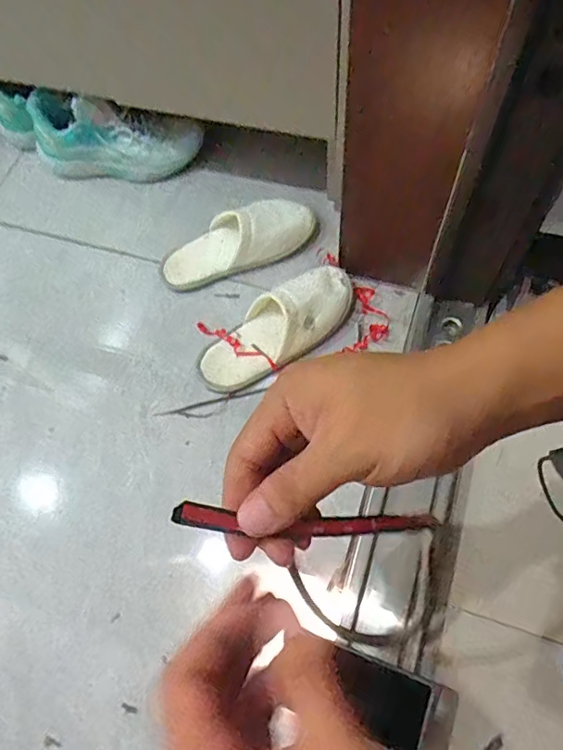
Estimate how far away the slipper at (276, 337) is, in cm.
78.3
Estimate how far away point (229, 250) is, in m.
0.81
